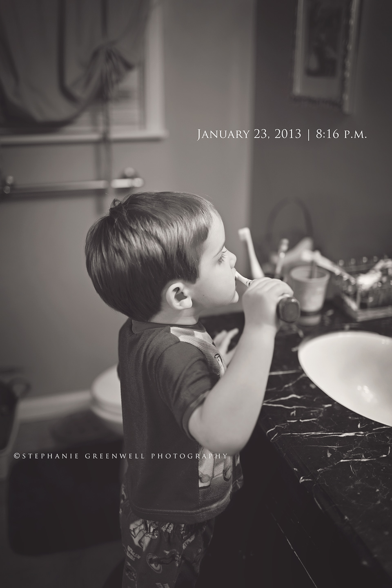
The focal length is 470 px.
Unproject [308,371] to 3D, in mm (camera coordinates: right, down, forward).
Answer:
(257, 176, 1071)

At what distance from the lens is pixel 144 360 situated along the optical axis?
0.69m

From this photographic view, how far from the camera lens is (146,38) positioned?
5.64 feet

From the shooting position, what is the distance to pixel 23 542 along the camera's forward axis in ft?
4.93

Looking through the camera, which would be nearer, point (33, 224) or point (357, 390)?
point (357, 390)

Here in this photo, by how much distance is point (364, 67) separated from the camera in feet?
3.97

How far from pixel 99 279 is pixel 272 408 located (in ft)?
1.40

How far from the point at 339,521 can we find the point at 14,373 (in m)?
1.74

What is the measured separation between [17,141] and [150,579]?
1539 millimetres

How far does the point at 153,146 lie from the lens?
189 centimetres

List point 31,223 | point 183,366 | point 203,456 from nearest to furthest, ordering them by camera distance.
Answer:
point 183,366, point 203,456, point 31,223

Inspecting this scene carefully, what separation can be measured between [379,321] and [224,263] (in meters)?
0.66

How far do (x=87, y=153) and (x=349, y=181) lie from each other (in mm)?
1031

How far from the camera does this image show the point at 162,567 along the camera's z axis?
81cm

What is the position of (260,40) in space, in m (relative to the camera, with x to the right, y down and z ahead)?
(0.24, -0.95, 1.76)

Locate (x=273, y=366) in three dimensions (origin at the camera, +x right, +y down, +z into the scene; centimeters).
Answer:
(17, 16, 103)

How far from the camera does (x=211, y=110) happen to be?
1872 mm

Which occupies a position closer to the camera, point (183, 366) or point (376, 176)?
point (183, 366)

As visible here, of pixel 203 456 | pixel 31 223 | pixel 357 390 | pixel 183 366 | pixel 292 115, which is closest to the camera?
pixel 183 366

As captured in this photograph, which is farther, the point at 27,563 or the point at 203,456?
the point at 27,563

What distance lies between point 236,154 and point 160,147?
12.7 inches

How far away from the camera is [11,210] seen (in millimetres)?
1854

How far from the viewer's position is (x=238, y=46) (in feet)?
5.95
